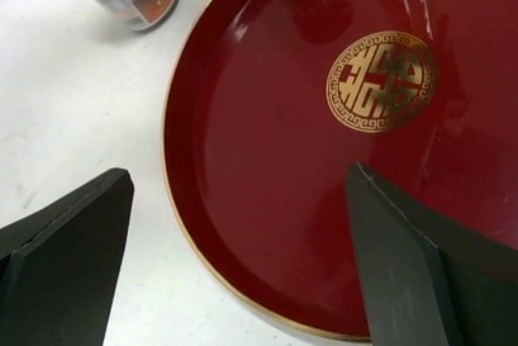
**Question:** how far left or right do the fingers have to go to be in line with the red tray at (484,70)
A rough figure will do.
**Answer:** Around 13cm to the right.

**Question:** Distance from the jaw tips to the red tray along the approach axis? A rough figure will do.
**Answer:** Approximately 11cm.

